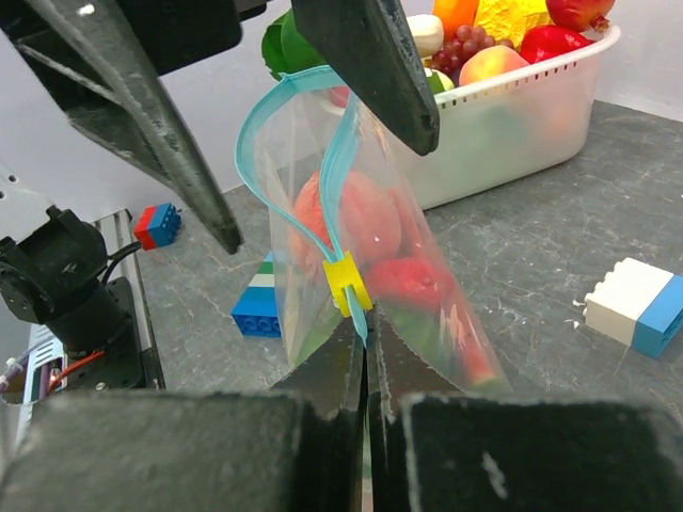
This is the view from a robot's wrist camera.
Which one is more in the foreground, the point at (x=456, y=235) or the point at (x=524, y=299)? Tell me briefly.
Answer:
The point at (x=524, y=299) sits closer.
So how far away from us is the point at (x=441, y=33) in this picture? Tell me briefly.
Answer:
The camera is 588 millimetres from the point at (x=441, y=33).
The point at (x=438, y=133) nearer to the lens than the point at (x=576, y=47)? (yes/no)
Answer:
Yes.
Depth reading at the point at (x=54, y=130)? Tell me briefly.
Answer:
Maybe 674 millimetres.
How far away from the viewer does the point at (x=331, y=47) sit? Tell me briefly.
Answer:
Maybe 136 millimetres.
